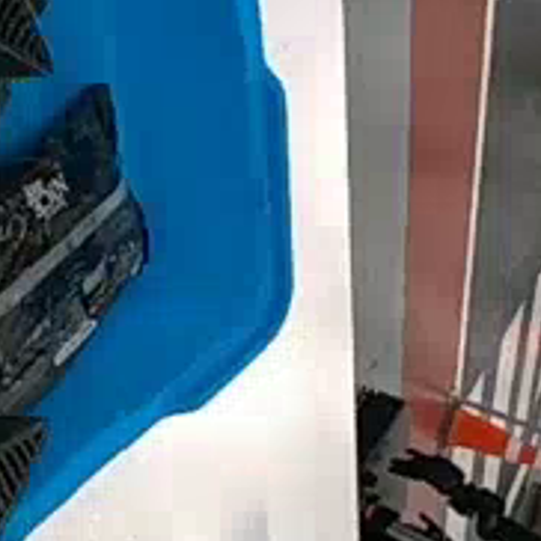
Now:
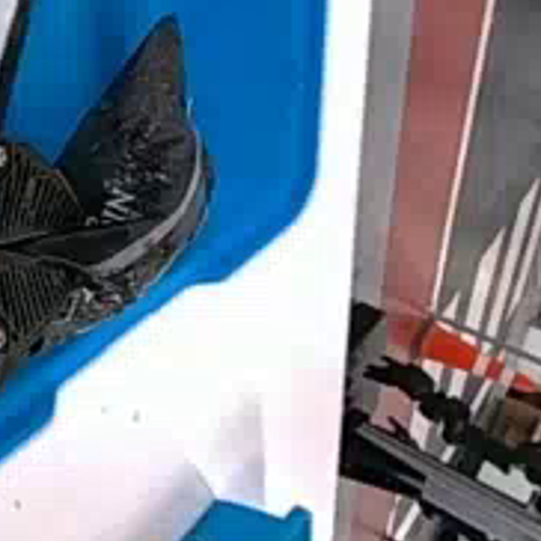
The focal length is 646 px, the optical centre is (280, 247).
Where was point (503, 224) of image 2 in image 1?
[522, 301]
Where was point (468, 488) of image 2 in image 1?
out of view
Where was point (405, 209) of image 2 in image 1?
[419, 293]
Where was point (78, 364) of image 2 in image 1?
[45, 512]
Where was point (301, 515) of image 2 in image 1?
out of view
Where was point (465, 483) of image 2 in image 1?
out of view
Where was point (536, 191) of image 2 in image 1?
out of view
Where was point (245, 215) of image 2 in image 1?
[220, 337]
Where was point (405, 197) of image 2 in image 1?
[418, 282]
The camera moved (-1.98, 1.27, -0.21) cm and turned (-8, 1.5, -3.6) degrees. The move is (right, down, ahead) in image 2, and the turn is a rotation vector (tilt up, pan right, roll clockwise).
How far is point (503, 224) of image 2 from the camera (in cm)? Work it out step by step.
Same point in image 1: (522, 301)
Lens distortion: small
Corrected for the turn = (522, 301) rotated by (8, -1.5, 3.6) degrees = (501, 225)
Disparity in x = 501 - 503 = -2 px, too small to triangulate
Depth by eye: about 513.2 cm
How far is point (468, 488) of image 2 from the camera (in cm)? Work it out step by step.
Same point in image 1: out of view, so can't triangulate
Depth by eye: about 194.5 cm
